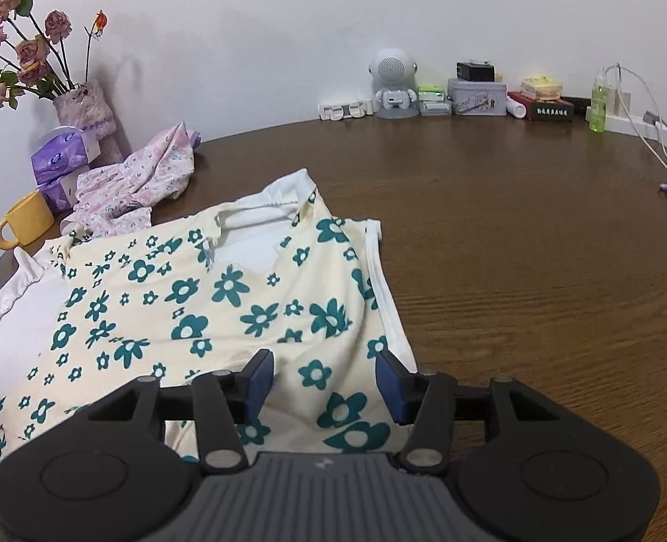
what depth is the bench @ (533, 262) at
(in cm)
23.1
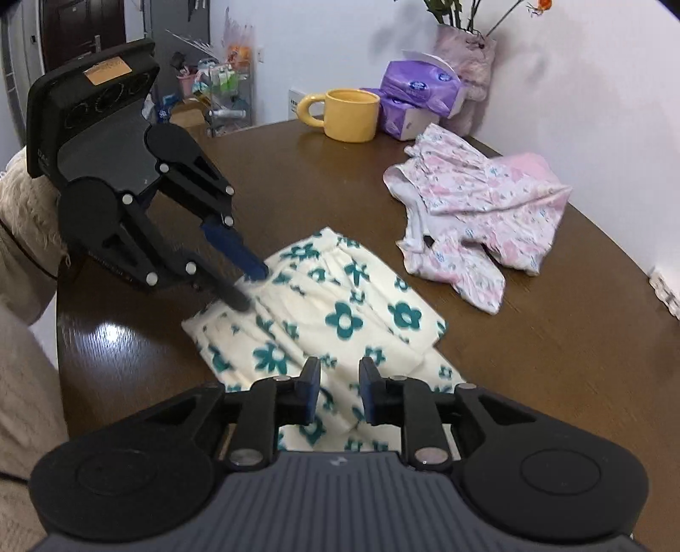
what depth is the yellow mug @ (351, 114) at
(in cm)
47.3
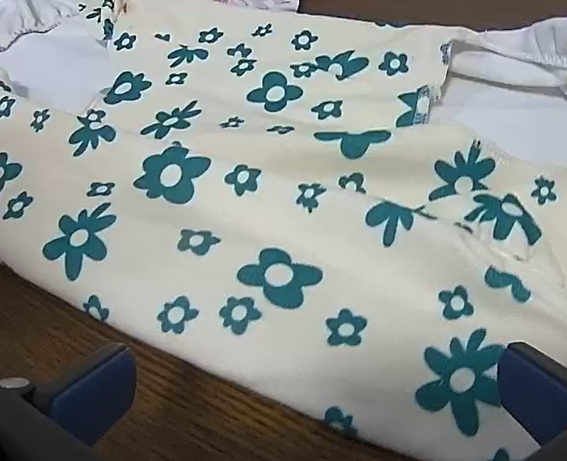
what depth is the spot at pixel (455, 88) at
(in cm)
27.4
